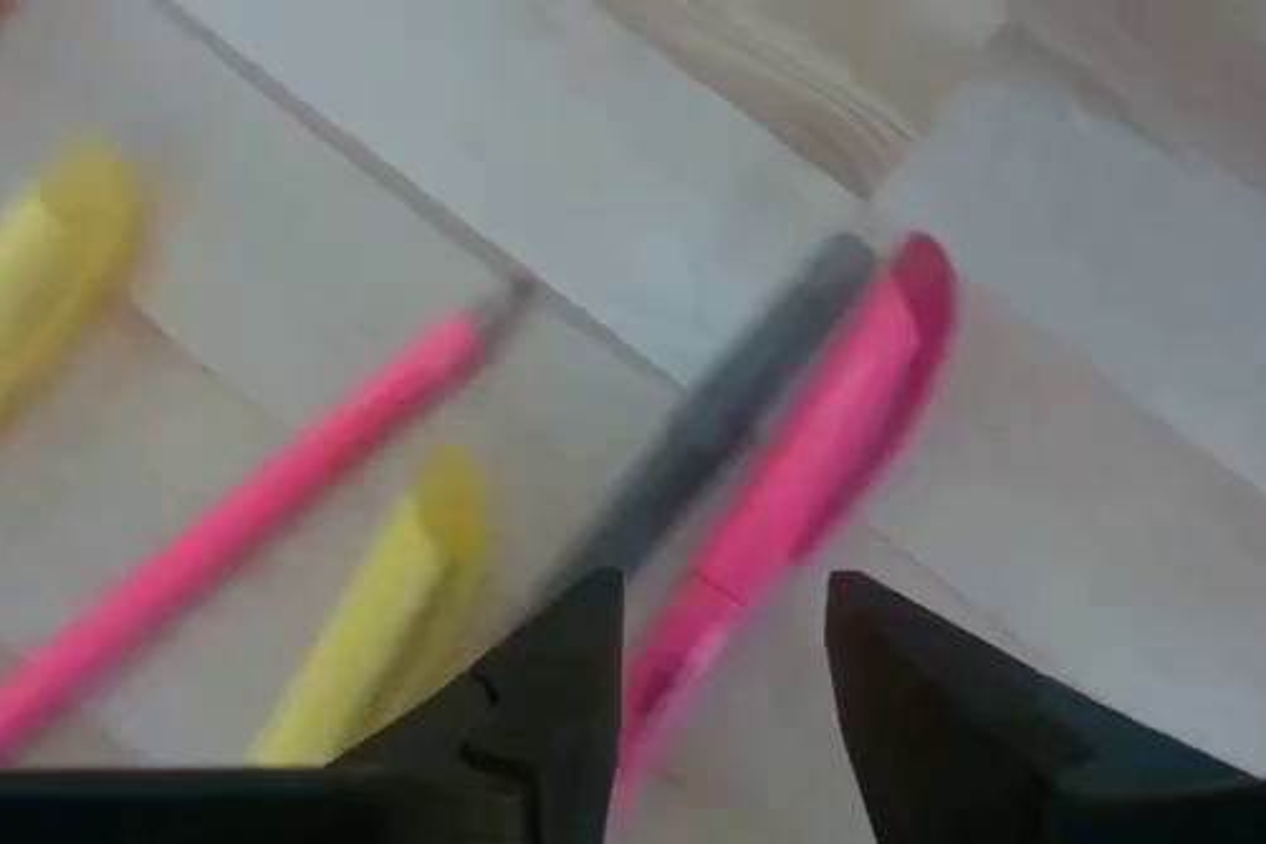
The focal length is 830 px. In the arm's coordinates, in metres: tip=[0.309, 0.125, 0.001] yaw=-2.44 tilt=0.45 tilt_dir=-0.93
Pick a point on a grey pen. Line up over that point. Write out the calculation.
Grey pen: pixel (711, 418)
Spot straight below the gripper: (717, 593)
Gap right in the picture: about 0.000 m
Gap up in the picture: about 0.028 m
Picture right, in the arm's axes = (cos(yaw), sin(yaw)) = (cos(-2.44), sin(-2.44)) = (-0.764, -0.645)
Picture up, in the arm's axes = (-sin(yaw), cos(yaw)) = (0.645, -0.764)
Move = gap right * picture right + gap up * picture up = 0.000 * (-0.764, -0.645) + 0.028 * (0.645, -0.764) = (0.018, -0.021) m
Target = tip + move = (0.309, 0.125) + (0.018, -0.021) = (0.327, 0.104) m
Length of the move = sqrt(0.018^2 + (-0.021)^2) = 0.028 m
Lined up before moving (within 0.02 m)? 0.028 >= 0.02, so no
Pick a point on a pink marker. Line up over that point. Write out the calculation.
Pink marker: pixel (812, 468)
Spot straight below the gripper: (717, 593)
Gap right in the picture: about 0.015 m
Gap up in the picture: about 0.019 m
Picture right, in the arm's axes = (cos(yaw), sin(yaw)) = (cos(-2.44), sin(-2.44)) = (-0.764, -0.645)
Picture up, in the arm's axes = (-sin(yaw), cos(yaw)) = (0.645, -0.764)
Move = gap right * picture right + gap up * picture up = 0.015 * (-0.764, -0.645) + 0.019 * (0.645, -0.764) = (0.001, -0.024) m
Target = tip + move = (0.309, 0.125) + (0.001, -0.024) = (0.310, 0.101) m
Length of the move = sqrt(0.001^2 + (-0.024)^2) = 0.024 m
Lined up before moving (within 0.02 m)? 0.024 >= 0.02, so no
